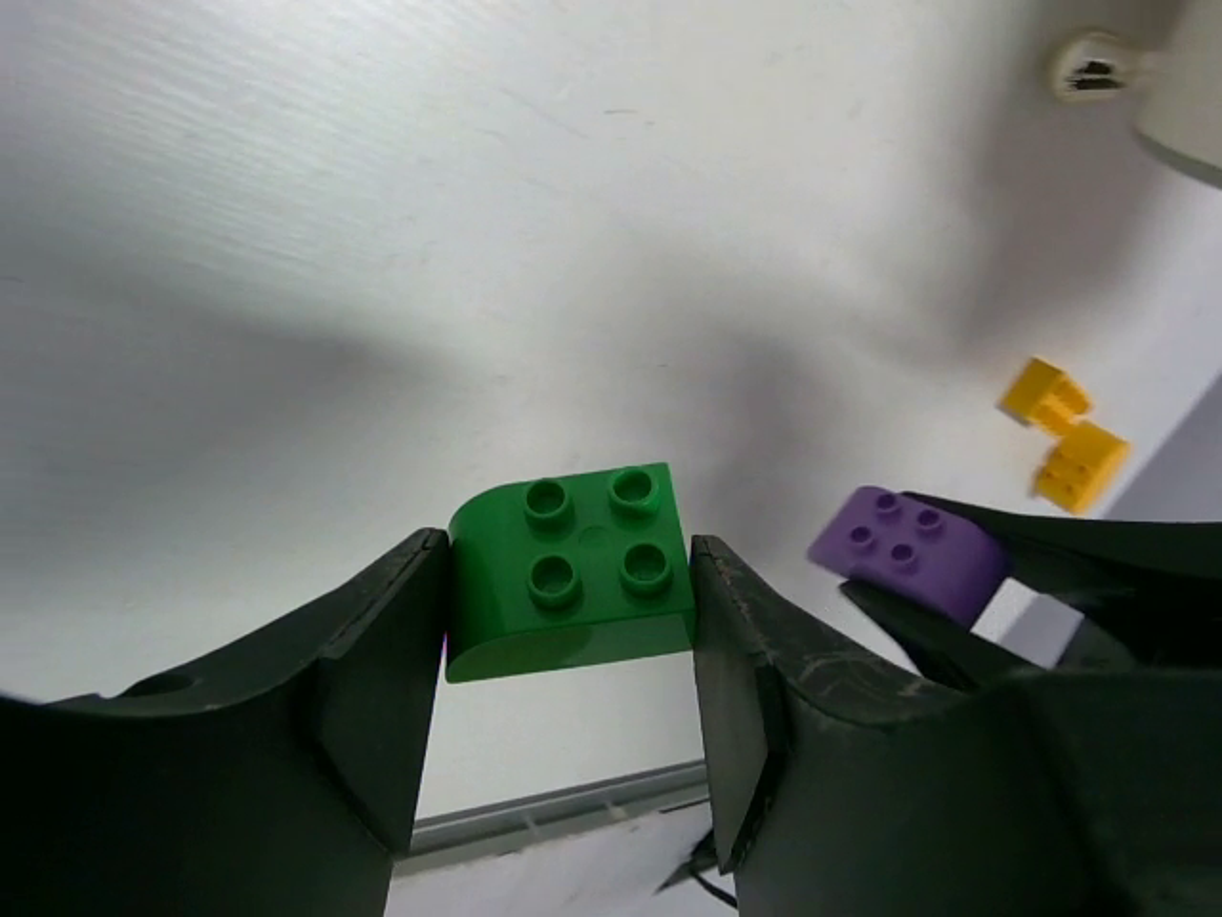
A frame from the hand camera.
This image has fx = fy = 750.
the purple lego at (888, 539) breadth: 33 millimeters
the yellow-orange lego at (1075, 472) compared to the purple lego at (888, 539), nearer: the purple lego
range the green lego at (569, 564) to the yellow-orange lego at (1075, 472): 512 millimeters
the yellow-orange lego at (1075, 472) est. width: 42 millimeters
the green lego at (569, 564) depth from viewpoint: 130 millimeters
